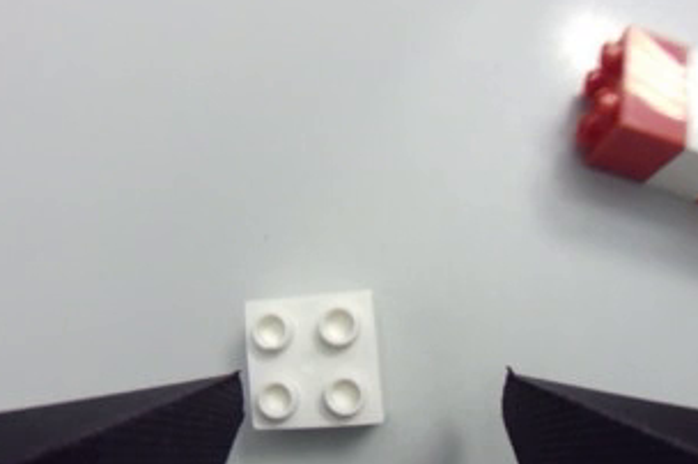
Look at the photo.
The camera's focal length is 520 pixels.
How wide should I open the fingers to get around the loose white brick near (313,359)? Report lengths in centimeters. 3.1 cm.
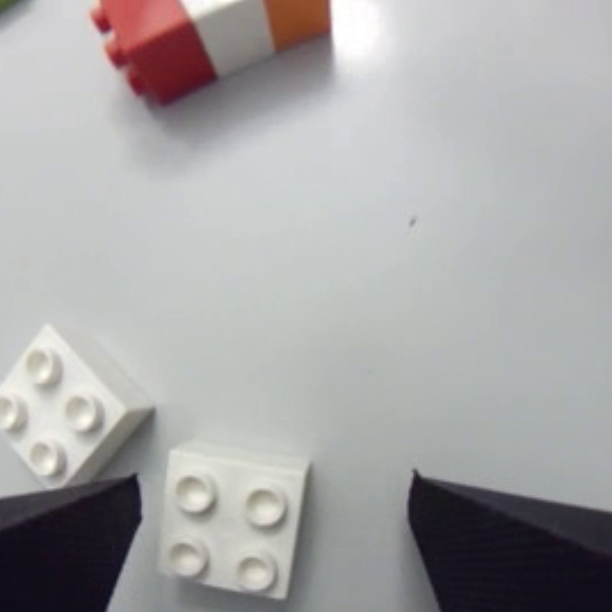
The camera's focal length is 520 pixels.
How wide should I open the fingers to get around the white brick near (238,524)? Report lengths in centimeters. 3.0 cm.
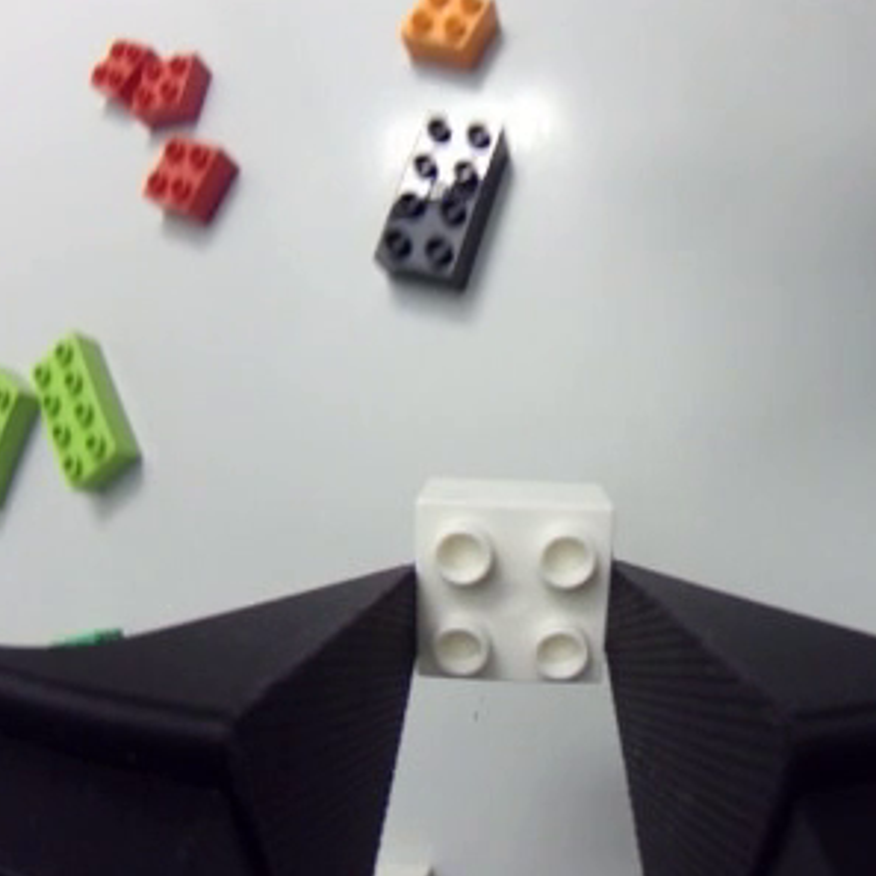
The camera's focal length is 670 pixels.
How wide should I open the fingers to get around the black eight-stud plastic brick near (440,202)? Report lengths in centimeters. 3.5 cm.
